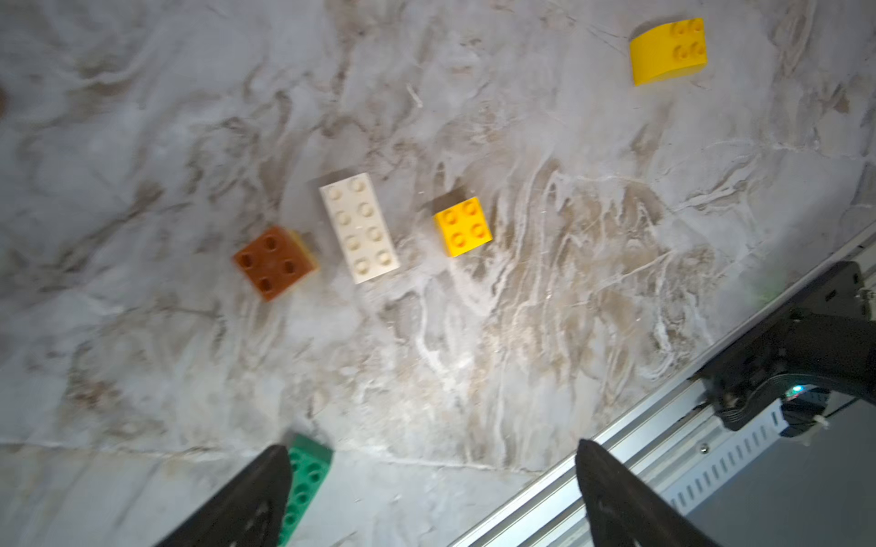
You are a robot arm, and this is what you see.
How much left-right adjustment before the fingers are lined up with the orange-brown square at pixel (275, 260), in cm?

Something like 9.3 cm left.

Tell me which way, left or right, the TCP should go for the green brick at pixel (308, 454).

Left.

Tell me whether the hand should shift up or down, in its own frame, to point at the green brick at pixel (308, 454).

It's down in the gripper's frame.

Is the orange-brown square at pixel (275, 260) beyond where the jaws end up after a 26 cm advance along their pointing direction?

No

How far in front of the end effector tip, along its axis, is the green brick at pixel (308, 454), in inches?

It's 3.1 in.

